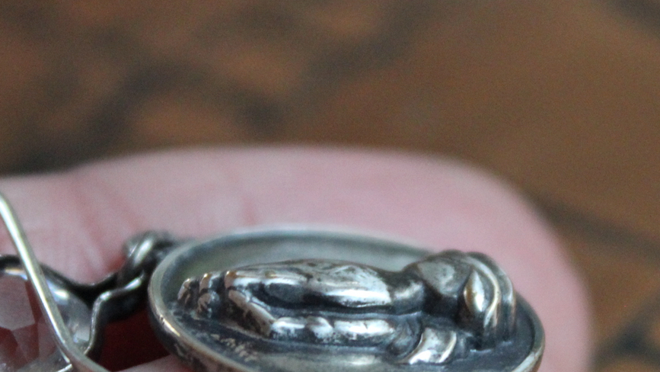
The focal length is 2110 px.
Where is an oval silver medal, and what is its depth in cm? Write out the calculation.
Location: (345, 325)
Edge pixels: (149, 296), (541, 351)
Span in the image = sqrt((541 - 149)^2 + (351 - 296)^2) = 396 px
Actual span ≈ 1.8 cm
Distance = focal length * actual span / span in the image = 2110 * 1.8 / 396 = 9.6 cm
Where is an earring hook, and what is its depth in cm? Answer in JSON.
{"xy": [14, 230], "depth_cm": 10.4}
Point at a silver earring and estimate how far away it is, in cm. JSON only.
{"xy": [202, 313], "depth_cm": 9.8}
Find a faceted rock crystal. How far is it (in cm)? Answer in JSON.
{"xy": [0, 324], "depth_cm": 10.1}
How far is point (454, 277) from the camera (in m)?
0.098
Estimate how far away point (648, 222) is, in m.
0.125
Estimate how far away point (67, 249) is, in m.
0.109
